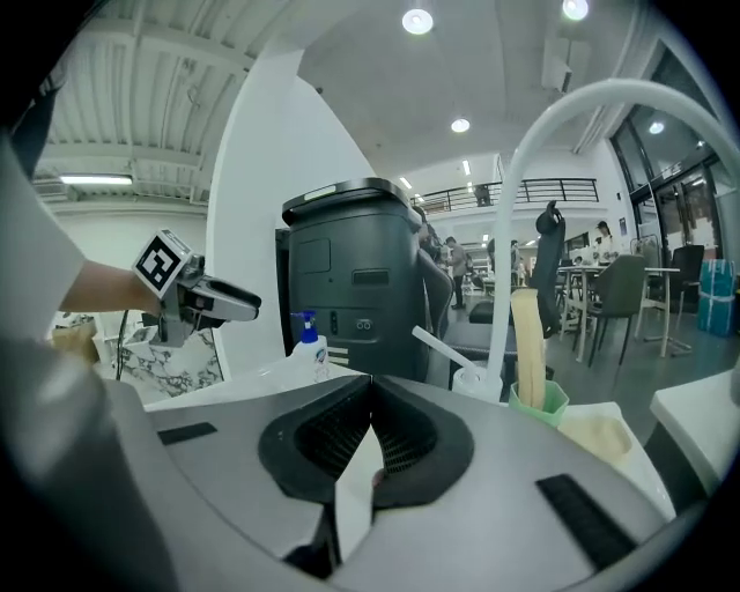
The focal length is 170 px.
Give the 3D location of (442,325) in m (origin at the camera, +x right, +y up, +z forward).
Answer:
(0.291, -0.146, 0.676)

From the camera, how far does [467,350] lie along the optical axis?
597 mm

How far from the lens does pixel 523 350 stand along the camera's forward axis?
163 millimetres

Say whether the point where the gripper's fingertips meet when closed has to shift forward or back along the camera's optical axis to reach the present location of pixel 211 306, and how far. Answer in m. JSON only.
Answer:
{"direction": "forward", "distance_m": 0.086}

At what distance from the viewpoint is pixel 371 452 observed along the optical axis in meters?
0.199

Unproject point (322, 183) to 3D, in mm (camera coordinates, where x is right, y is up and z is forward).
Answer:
(-626, 1360, 1985)

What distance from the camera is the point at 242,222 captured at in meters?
0.539

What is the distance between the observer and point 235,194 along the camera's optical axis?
0.503 metres

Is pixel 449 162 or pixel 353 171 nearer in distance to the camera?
pixel 353 171

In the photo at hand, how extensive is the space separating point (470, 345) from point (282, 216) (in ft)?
3.067

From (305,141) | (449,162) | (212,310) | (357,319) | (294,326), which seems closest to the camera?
(212,310)

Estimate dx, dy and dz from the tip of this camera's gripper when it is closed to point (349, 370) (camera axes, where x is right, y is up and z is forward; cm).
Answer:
(-4.1, -13.0, 26.6)

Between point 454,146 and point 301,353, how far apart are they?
6679 mm

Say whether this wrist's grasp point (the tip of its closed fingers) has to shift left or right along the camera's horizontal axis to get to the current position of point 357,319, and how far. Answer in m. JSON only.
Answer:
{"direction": "left", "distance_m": 0.039}

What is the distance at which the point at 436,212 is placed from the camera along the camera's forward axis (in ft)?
18.091

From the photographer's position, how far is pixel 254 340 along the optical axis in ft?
1.913

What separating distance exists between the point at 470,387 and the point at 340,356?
1.790ft

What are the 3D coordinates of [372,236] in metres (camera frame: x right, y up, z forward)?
(0.006, 0.181, 0.577)

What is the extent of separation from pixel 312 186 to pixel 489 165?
582.9cm

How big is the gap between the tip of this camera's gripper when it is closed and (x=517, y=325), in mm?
196

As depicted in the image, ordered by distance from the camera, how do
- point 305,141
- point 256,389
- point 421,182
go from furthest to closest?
point 421,182, point 305,141, point 256,389

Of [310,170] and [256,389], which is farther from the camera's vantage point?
[310,170]

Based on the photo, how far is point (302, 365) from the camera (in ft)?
0.976

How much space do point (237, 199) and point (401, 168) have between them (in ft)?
21.303

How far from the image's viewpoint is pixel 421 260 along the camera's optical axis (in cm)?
68.0

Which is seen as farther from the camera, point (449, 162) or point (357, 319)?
point (449, 162)

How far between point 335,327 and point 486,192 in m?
6.458
